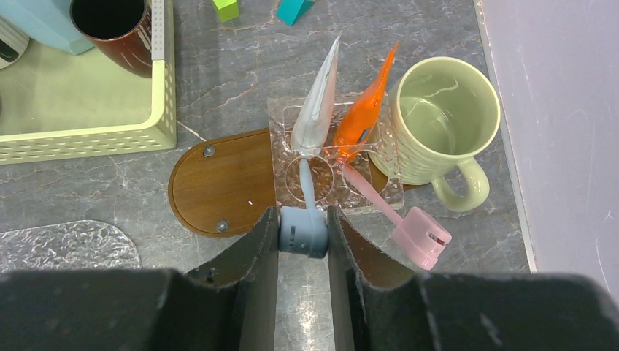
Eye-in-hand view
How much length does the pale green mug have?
Approx. 5.4 inches
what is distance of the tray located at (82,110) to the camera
Approx. 13.6 inches
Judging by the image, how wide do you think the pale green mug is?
Approx. 3.2 inches
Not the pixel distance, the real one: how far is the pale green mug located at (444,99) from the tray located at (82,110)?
Approx. 15.3 inches
